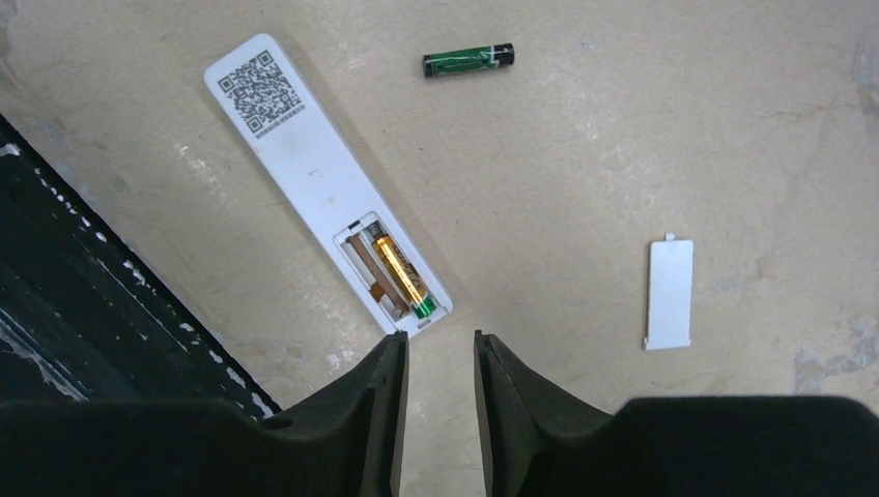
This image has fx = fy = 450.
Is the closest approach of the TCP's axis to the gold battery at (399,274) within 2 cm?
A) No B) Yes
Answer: A)
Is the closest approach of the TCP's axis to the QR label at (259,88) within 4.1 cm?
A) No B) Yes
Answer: A)
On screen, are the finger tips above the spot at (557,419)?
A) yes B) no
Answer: A)
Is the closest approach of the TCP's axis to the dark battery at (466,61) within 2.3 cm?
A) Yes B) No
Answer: B)
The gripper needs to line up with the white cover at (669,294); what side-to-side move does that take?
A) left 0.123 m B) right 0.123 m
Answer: B)
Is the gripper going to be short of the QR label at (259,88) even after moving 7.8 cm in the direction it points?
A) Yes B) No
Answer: A)
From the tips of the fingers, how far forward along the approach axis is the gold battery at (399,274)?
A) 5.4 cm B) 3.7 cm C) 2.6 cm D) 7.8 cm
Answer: A)
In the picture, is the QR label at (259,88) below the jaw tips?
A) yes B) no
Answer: B)
